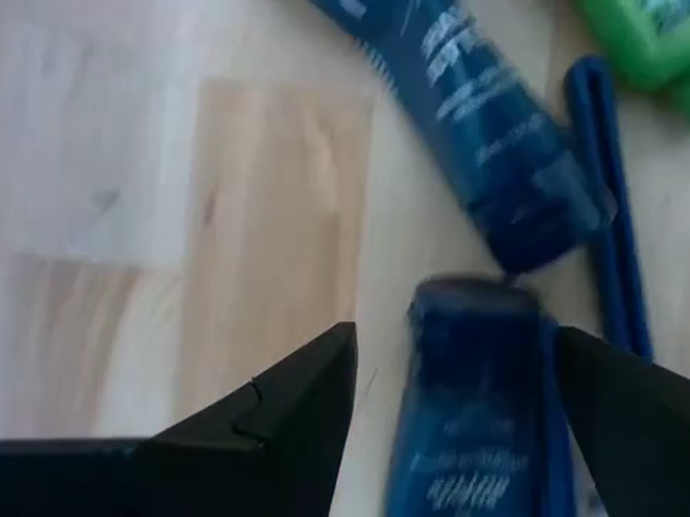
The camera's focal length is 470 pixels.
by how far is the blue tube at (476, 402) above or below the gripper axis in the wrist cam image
0.3 inches down
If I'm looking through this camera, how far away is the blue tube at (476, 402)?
roughly 4.0 inches
